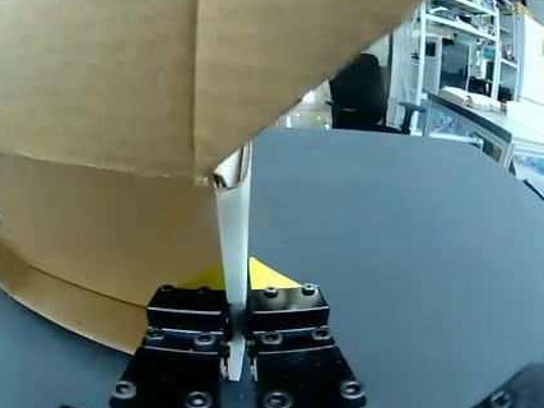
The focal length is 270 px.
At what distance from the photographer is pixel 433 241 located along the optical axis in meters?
0.233

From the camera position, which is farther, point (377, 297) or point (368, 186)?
point (368, 186)

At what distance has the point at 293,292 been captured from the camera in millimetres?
90

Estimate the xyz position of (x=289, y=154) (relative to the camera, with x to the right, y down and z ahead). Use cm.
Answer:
(2.8, -7.5, 40.9)

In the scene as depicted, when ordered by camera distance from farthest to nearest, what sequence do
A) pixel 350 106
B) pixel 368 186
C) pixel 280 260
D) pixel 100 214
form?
pixel 350 106, pixel 368 186, pixel 280 260, pixel 100 214

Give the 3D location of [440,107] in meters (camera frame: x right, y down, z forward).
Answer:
(0.933, -0.476, 1.182)

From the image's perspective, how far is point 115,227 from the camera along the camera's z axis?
4.23 inches

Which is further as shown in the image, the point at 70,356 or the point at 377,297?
the point at 377,297

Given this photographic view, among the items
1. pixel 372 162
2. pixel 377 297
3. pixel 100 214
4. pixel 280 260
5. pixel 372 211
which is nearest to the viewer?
pixel 100 214

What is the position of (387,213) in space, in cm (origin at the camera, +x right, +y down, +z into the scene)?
(12.7, 1.3, 27.6)

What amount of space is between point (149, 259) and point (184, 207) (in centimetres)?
4.2

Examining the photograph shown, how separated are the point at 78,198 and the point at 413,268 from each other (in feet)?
0.795

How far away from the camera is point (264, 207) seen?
285 mm

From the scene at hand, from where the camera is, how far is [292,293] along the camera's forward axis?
3.52 inches

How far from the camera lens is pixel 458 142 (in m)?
0.506

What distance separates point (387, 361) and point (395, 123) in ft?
10.137

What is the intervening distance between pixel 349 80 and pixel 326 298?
1673 mm

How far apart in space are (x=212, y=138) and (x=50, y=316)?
0.194m

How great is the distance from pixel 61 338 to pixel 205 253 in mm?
136

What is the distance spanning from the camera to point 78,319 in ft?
0.441

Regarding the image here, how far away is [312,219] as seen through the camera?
10.51 inches

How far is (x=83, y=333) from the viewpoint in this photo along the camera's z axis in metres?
0.133

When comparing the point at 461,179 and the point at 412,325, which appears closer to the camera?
the point at 412,325
